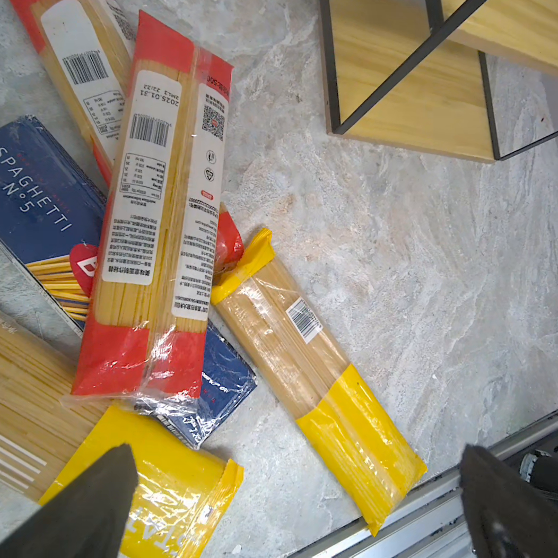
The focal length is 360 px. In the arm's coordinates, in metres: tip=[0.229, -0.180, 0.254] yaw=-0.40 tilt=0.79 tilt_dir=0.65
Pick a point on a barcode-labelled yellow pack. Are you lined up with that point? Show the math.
Barcode-labelled yellow pack: pixel (317, 378)
Where the gripper would land if it went straight down: (183, 374)
Error right in the picture: about 0.128 m
Error up in the picture: about -0.013 m
Picture right, in the arm's axes = (cos(yaw), sin(yaw)) = (cos(-0.40), sin(-0.40)) = (0.921, -0.389)
Picture up, in the arm's axes = (-sin(yaw), cos(yaw)) = (0.389, 0.921)
Move = error right * picture right + error up * picture up = 0.128 * (0.921, -0.389) + (-0.013) * (0.389, 0.921) = (0.113, -0.062) m
Target = tip + move = (0.229, -0.180) + (0.113, -0.062) = (0.342, -0.242) m
Distance to move = sqrt(0.113^2 + (-0.062)^2) = 0.129 m
Lined up (within 0.02 m)? 0.129 >= 0.02, so no
